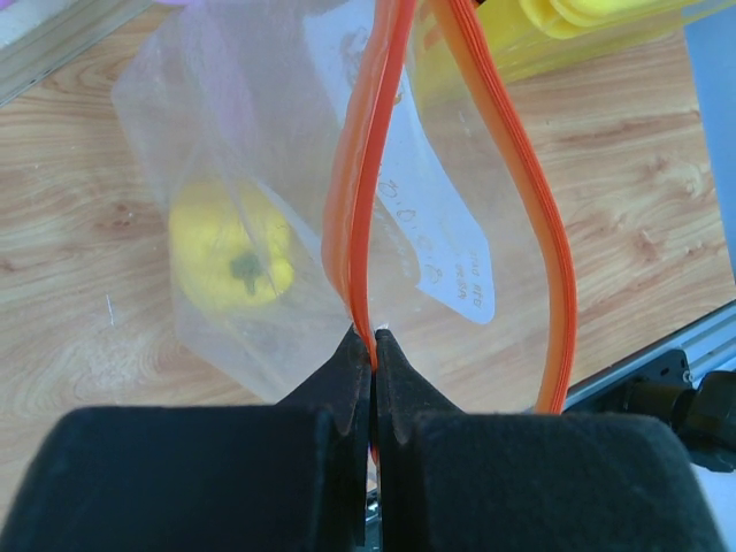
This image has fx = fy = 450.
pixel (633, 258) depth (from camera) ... 527 mm
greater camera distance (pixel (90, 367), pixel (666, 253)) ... pixel (666, 253)
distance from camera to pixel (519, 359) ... 456 mm
